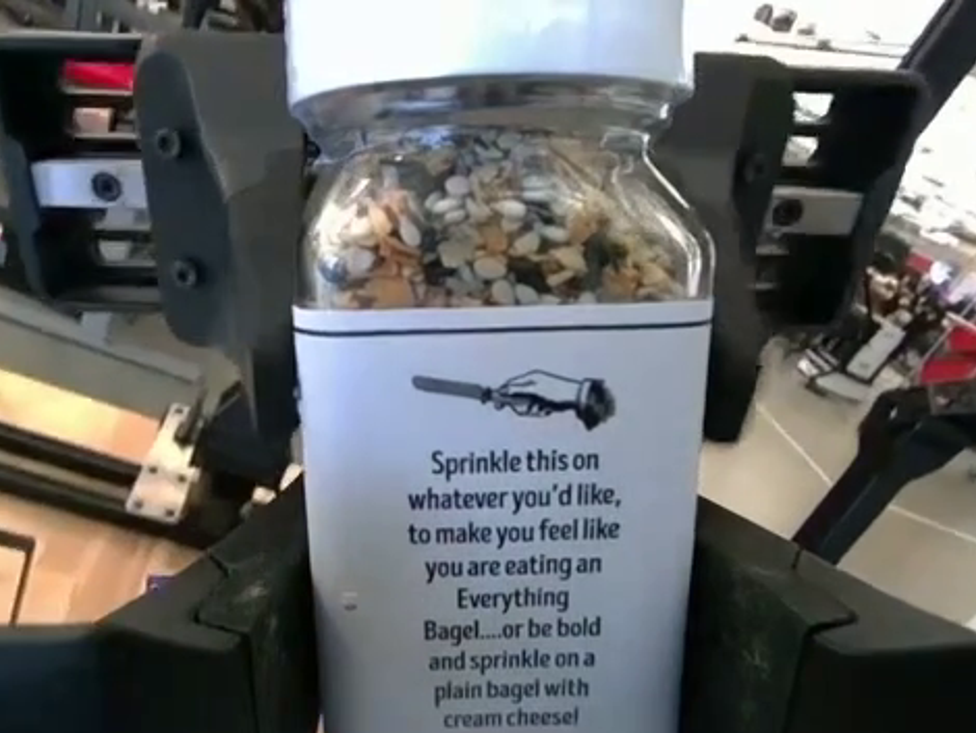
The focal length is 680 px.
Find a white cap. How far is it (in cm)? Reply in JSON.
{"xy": [362, 42], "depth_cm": 6.2}
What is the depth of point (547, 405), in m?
0.07
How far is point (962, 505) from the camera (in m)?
4.18
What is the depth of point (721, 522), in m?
0.08
